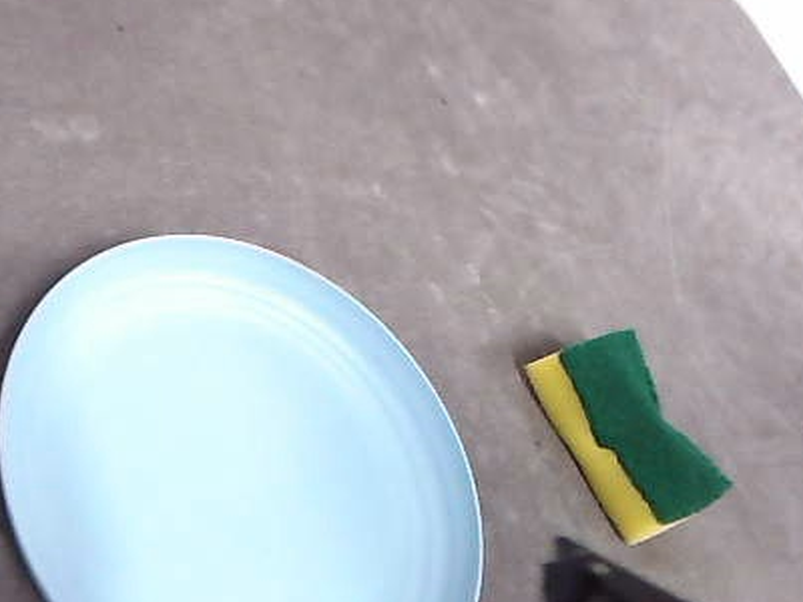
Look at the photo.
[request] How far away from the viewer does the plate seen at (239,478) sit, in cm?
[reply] 35.5 cm
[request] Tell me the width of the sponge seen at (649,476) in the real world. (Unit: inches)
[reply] 1.8 in
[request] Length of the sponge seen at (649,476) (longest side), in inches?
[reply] 3.9 in
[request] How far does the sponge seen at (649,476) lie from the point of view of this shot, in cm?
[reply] 44.5 cm
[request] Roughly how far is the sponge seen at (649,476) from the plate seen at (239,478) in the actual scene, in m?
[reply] 0.216 m
